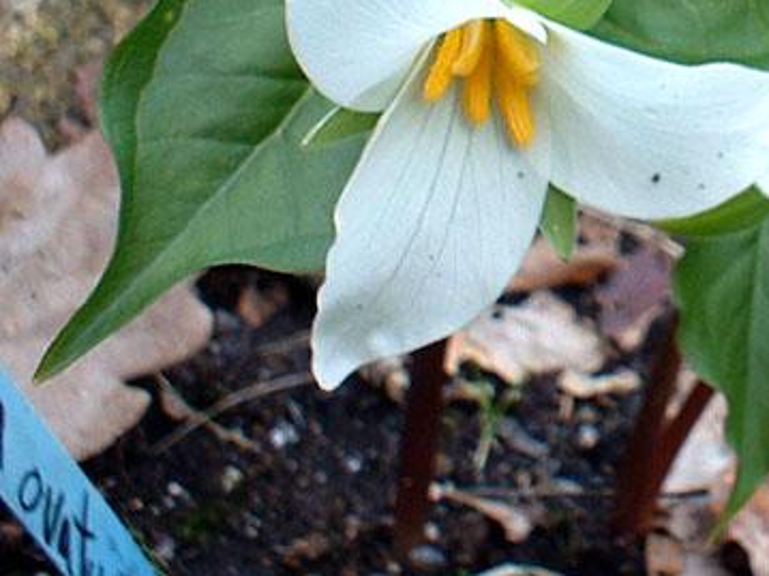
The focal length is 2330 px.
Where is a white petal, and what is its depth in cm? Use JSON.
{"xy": [423, 232], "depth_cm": 37.4}
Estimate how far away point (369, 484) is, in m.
0.499
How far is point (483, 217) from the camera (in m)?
0.382
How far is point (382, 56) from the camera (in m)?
0.361
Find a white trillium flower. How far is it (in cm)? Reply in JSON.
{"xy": [483, 123], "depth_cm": 38.4}
